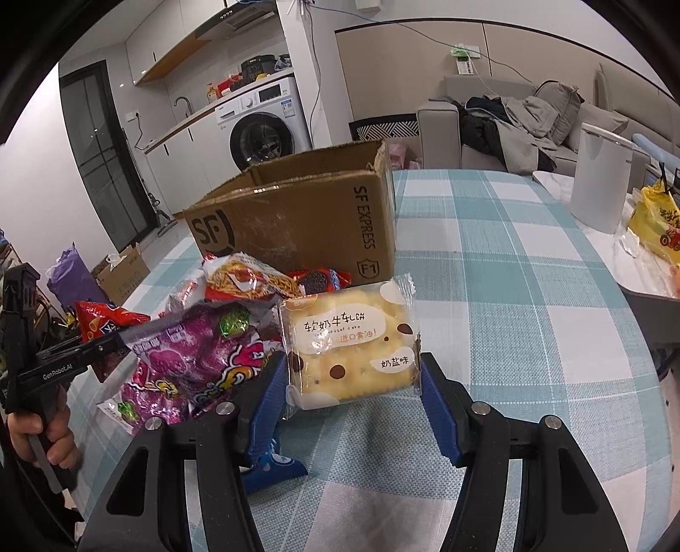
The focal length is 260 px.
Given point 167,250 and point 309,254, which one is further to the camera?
point 167,250

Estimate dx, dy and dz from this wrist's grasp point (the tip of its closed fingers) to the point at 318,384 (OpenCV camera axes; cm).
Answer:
(-1.6, 0.4, -1.8)

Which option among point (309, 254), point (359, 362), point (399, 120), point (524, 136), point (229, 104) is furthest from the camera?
point (399, 120)

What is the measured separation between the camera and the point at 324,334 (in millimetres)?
122

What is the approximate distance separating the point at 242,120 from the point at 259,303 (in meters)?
1.872

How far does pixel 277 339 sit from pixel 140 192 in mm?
3028

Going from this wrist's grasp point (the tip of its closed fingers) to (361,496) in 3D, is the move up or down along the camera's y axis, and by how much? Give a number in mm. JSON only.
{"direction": "down", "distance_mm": 82}

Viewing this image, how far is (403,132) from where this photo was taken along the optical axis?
172.1 centimetres

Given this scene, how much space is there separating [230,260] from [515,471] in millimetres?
241

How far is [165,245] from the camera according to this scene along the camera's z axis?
76.45 inches

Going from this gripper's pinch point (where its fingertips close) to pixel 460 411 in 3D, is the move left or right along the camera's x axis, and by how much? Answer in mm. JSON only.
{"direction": "right", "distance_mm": 34}

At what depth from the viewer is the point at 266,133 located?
1.524 meters

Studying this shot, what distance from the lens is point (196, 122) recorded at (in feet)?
4.943

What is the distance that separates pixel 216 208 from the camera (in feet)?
0.717

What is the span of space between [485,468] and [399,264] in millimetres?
235

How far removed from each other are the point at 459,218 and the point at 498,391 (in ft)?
0.799

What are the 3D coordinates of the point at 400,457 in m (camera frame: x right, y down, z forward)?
(0.030, 0.100, 0.134)

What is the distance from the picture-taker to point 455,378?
0.544ft

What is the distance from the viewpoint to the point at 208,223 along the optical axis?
0.765 feet

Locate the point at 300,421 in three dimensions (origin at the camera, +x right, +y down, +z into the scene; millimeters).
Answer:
(-36, 89, 164)

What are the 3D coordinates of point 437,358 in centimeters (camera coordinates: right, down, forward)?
(6.3, 4.8, 18.2)

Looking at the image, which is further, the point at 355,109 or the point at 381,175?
the point at 355,109

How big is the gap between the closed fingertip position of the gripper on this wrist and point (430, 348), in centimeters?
8.4

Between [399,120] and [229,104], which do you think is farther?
[399,120]

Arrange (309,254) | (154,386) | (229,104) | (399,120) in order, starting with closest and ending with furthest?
1. (154,386)
2. (309,254)
3. (229,104)
4. (399,120)

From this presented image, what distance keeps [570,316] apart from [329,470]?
232mm

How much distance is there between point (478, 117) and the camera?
0.969m
